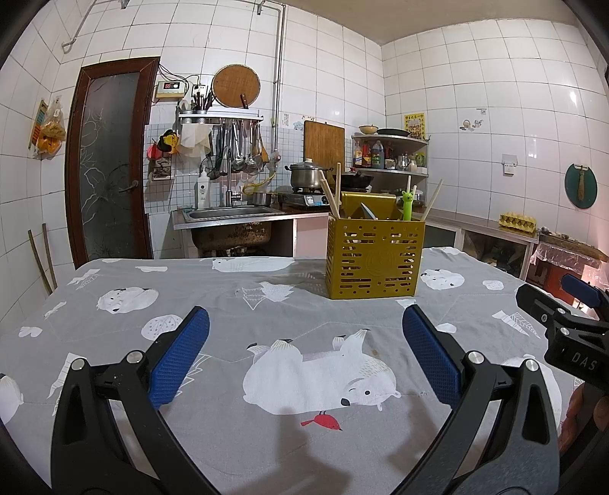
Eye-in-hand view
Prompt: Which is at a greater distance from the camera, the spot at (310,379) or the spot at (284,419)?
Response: the spot at (310,379)

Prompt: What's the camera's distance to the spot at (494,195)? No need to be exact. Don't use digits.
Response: one hundred forty-four centimetres

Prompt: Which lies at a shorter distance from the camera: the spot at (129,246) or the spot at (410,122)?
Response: the spot at (129,246)

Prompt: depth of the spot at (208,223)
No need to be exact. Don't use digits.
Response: ninety-nine centimetres

